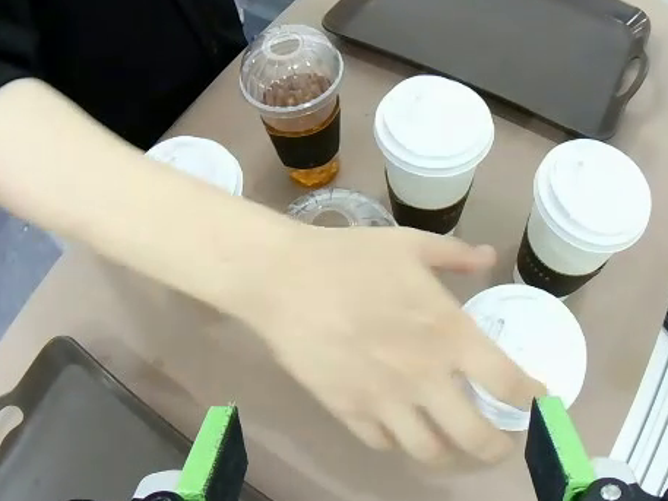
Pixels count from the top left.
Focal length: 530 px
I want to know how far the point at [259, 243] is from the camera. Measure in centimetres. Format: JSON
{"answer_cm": 27.3}

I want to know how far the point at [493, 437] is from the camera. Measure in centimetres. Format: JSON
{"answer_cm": 26.4}

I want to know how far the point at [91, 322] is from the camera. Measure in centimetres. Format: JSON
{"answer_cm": 51.8}

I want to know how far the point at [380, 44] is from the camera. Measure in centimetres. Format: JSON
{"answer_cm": 64.2}

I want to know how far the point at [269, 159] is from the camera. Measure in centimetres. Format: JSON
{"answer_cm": 58.2}

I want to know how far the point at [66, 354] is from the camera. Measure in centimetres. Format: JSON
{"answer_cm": 48.9}

